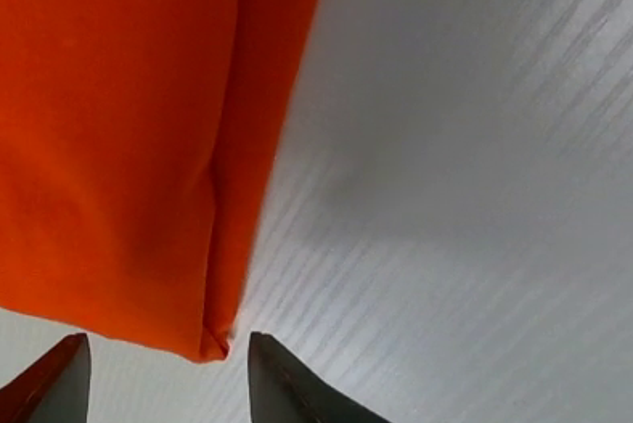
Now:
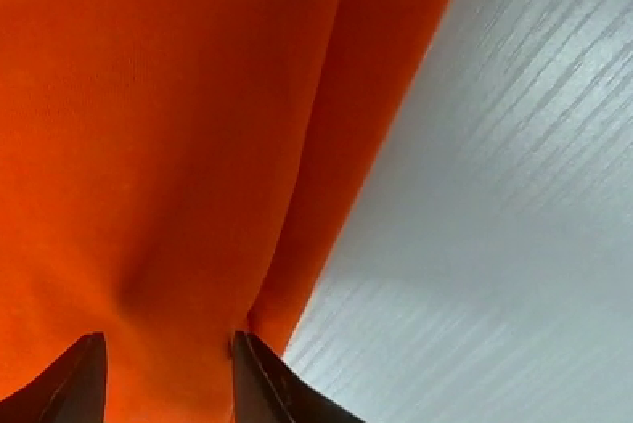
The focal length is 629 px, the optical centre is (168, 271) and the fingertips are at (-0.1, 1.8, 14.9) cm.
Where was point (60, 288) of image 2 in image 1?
[21, 164]
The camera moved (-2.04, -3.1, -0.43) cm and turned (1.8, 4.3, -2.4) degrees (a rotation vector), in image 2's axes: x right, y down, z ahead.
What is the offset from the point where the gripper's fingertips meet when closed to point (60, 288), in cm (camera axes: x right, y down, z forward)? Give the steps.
In image 1: (21, 164)
Lens distortion: small
Corrected for the turn = (21, 164) rotated by (-1.8, -4.3, 2.4) degrees = (-25, 175)
Disparity in y = 175 − 288 = -113 px
Pixels from centre = 175 − 271 = -96 px
Depth = (focal length × move down − pixels from centre × move ahead) / disparity = (629 × (-3.1) − (-96) × (-0.43)) / (-113) = (-1949.9 − 41.28) / (-113) = -1991.18 / (-113) = 17.6 cm
Right of the camera = (x − centre x) × depth / focal length = (60 − 168) × 17.6 / 629 = -3.0 cm
Down from the camera = (y − centre y) × depth / focal length = (288 − 271) × 17.6 / 629 = 0.5 cm
From the fingertips = (right, down, depth) − fingertips = (-3.0, 0.5, 17.6) − (-0.1, 1.8, 14.9) = (-2.9, -1.3, 2.7) cm
Between the fingers? no
